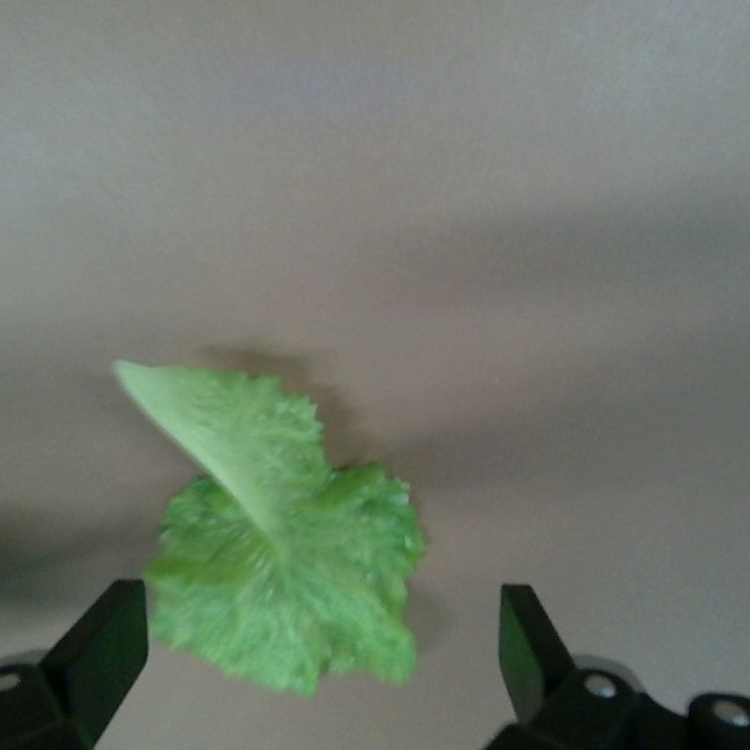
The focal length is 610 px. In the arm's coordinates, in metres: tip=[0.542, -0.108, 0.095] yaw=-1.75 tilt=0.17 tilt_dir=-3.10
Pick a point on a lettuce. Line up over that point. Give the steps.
Lettuce: pixel (277, 539)
Spot straight below the gripper: (330, 477)
Offset right in the picture ≈ -0.021 m
Offset up in the picture ≈ -0.019 m
Picture right, in the arm's axes = (cos(yaw), sin(yaw)) = (cos(-1.75), sin(-1.75)) = (-0.178, -0.984)
Picture up, in the arm's axes = (-sin(yaw), cos(yaw)) = (0.984, -0.178)
Move = offset right × picture right + offset up × picture up = -0.021 × (-0.178, -0.984) + (-0.019) × (0.984, -0.178) = (-0.015, 0.024) m
New position = tip + move = (0.542, -0.108) + (-0.015, 0.024) = (0.527, -0.084) m
Length of the move = √((-0.015)² + 0.024²) = 0.028 m
Already lined up (within 0.02 m)? 0.028 ≥ 0.02, so no
